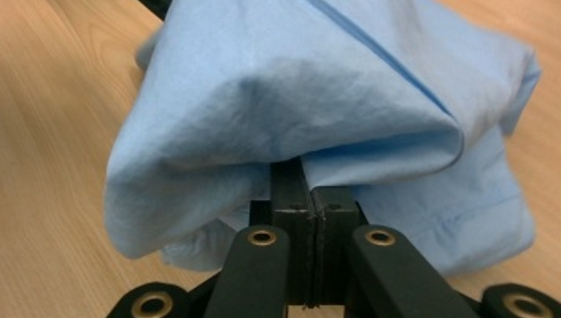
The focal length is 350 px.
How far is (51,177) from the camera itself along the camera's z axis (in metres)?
0.194

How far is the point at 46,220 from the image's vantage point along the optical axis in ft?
0.587

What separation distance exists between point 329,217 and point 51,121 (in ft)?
0.704

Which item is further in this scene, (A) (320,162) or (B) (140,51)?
(B) (140,51)

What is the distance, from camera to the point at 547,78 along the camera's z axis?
26.1 centimetres

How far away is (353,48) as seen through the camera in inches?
3.32

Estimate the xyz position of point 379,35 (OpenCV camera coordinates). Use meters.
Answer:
(0.025, -0.031, 0.088)

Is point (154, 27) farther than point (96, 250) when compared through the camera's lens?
Yes

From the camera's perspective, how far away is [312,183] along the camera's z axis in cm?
9.3

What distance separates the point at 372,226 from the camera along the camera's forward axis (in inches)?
2.98

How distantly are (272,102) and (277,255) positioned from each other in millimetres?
34

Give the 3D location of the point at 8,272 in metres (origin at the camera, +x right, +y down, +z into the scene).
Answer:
(-0.133, 0.056, 0.163)

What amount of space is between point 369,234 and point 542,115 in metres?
0.236

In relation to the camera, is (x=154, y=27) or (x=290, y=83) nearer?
(x=290, y=83)

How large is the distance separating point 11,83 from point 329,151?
0.822 feet

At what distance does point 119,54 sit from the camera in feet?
0.843

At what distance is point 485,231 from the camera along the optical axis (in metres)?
0.148

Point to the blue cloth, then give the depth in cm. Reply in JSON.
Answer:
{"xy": [315, 80], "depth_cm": 8.0}
